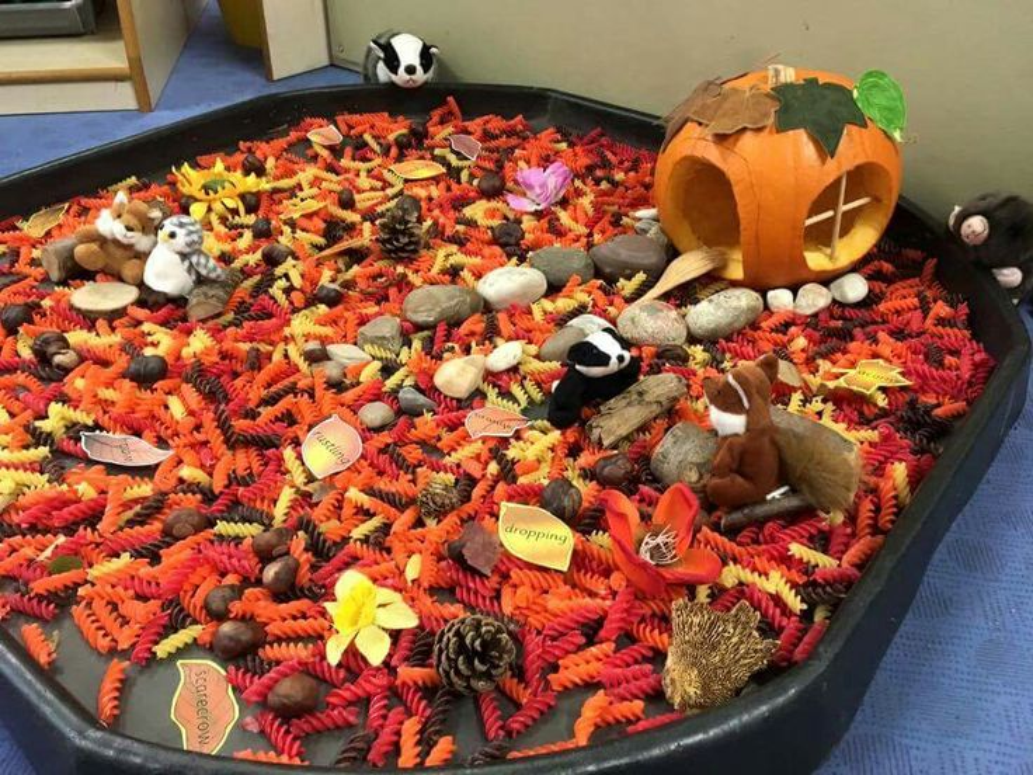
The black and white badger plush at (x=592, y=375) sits 1.4m from the camera.
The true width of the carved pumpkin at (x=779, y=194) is 0.3m.
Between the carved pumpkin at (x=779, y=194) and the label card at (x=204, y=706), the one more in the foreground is the label card.
